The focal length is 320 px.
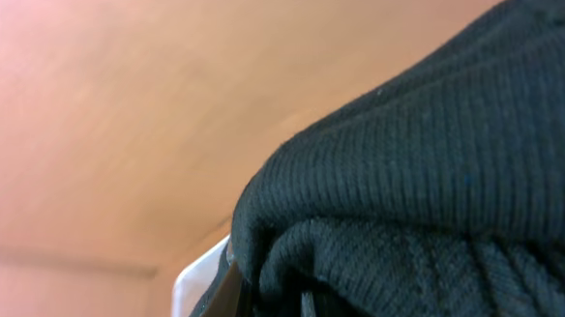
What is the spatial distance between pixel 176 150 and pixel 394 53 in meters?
0.430

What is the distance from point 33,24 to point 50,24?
22mm

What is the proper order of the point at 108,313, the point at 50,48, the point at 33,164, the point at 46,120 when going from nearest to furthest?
the point at 50,48 < the point at 46,120 < the point at 33,164 < the point at 108,313

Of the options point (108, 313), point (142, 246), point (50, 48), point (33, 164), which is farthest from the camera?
point (108, 313)

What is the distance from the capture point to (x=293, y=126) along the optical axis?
0.593 metres

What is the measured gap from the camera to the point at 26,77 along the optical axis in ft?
1.524

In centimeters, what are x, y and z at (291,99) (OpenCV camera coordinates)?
(1.6, -10.3, 54.2)

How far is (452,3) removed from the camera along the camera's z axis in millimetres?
432

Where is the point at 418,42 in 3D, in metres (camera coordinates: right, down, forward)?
(0.205, -0.176, 0.475)

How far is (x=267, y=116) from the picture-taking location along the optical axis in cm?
56.7

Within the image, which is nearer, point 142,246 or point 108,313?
point 142,246

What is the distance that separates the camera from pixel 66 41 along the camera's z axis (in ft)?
1.398

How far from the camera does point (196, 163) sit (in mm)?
654

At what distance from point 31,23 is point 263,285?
20.14 inches

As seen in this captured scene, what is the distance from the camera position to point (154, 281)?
1.075 m

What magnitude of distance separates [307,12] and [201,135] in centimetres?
29.5

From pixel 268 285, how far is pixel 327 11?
1.405ft

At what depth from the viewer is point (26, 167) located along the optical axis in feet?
2.036

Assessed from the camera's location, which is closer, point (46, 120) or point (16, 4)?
point (16, 4)

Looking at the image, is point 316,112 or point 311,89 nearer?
point 311,89

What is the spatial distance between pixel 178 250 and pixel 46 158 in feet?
1.643

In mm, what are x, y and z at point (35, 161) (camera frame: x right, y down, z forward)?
(-494, 7, 610)

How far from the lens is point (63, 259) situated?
38.60 inches
